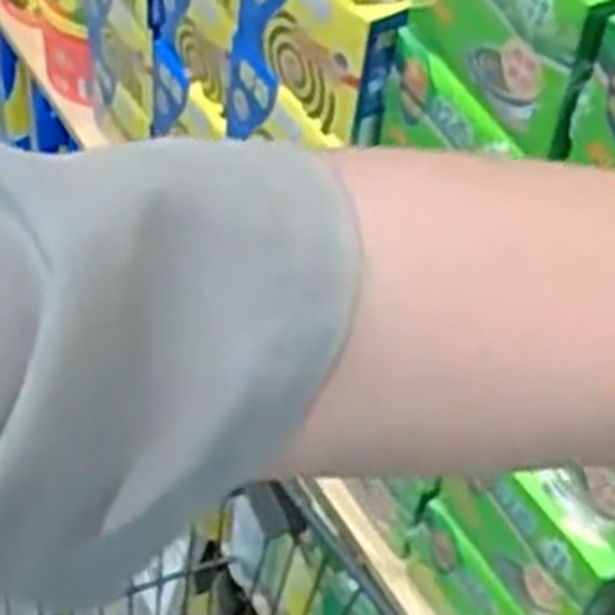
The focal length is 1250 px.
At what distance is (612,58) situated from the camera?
57.0 cm

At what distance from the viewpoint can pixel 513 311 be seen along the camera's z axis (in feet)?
0.938

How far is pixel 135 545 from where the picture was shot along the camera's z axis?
29.9 cm

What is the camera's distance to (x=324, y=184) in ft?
0.912

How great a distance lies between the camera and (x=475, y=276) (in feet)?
0.942

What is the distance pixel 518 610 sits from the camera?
843 mm

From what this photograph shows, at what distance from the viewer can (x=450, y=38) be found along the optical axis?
688mm

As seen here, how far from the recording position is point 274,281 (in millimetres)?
262

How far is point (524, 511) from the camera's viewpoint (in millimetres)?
776
